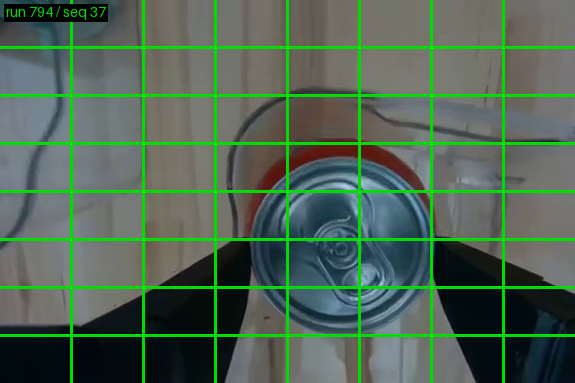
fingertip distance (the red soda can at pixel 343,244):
0.3 inches
